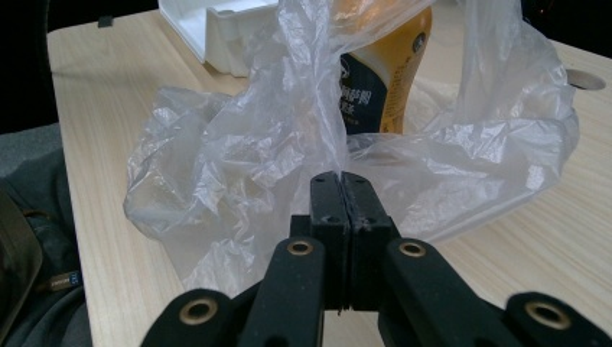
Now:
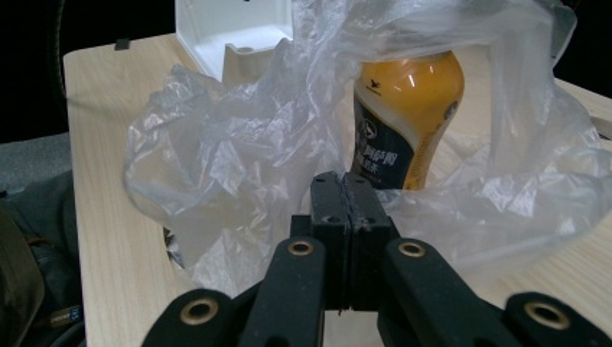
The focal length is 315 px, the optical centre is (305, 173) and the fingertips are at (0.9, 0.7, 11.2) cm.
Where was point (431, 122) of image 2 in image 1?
[401, 55]
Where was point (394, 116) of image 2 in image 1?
[365, 51]
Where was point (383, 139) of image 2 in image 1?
[356, 77]
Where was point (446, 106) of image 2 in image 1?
[414, 37]
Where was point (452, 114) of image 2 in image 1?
[421, 48]
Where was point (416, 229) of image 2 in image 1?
[390, 177]
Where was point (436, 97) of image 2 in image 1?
[404, 29]
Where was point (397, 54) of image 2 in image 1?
out of view
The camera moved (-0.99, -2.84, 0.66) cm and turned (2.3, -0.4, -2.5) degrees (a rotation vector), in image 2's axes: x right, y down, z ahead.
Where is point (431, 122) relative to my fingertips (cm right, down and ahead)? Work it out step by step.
In image 1: (401, 55)
Lens distortion: small
Without the rotation = (401, 55) rotated by (-2.3, 0.4, 2.5) degrees = (407, 73)
Shift in y = 73 − 122 = -49 px
Pixels from centre = 73 − 173 = -100 px
Depth = (focal length × move down − pixels from centre × move ahead) / shift = (315 × (-2.84) − (-100) × 0.66) / (-49) = (-894.6 − (-66)) / (-49) = -828.6 / (-49) = 16.9 cm
Right of the camera = (x − centre x) × depth / focal length = (431 − 305) × 16.9 / 315 = 6.8 cm
Down from the camera = (y − centre y) × depth / focal length = (122 − 173) × 16.9 / 315 = -2.7 cm
Offset = (right, down, depth) − fingertips = (6.8, -2.7, 16.9) − (0.9, 0.7, 11.2) = (5.9, -3.4, 5.7) cm
Between the fingers? no
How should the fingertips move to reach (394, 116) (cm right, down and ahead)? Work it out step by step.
In image 1: (365, 51)
Lens distortion: small
Without the rotation = (365, 51) rotated by (-2.3, 0.4, 2.5) degrees = (371, 68)
Shift in y = 68 − 116 = -48 px
Pixels from centre = 68 − 173 = -105 px
Depth = (focal length × move down − pixels from centre × move ahead) / shift = (315 × (-2.84) − (-105) × 0.66) / (-48) = (-894.6 − (-69.3)) / (-48) = -825.3 / (-48) = 17.2 cm
Right of the camera = (x − centre x) × depth / focal length = (394 − 305) × 17.2 / 315 = 4.9 cm
Down from the camera = (y − centre y) × depth / focal length = (116 − 173) × 17.2 / 315 = -3.1 cm
Offset = (right, down, depth) − fingertips = (4.9, -3.1, 17.2) − (0.9, 0.7, 11.2) = (4.0, -3.8, 6.0) cm
Between the fingers? no
